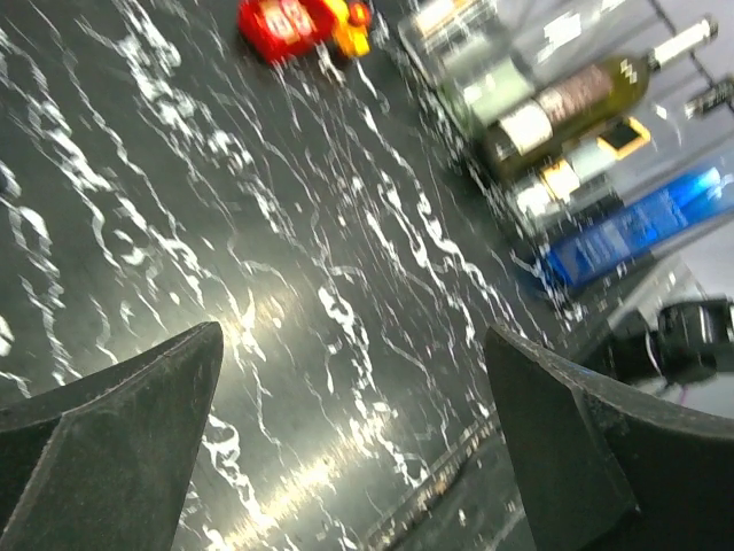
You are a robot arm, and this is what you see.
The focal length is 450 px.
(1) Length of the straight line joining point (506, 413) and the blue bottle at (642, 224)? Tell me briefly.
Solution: Around 0.500 m.
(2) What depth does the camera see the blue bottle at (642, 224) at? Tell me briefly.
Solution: 0.522 m from the camera.
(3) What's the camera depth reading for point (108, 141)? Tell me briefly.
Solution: The depth is 0.401 m.
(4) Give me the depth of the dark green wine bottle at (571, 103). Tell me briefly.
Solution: Roughly 0.525 m from the viewpoint.
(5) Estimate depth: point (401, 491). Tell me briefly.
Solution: That's 0.405 m.
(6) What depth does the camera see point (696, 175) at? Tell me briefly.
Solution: 0.497 m or so.
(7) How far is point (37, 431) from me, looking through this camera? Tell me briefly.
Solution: 0.062 m, roughly.
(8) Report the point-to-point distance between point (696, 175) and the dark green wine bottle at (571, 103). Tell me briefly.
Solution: Roughly 0.159 m.
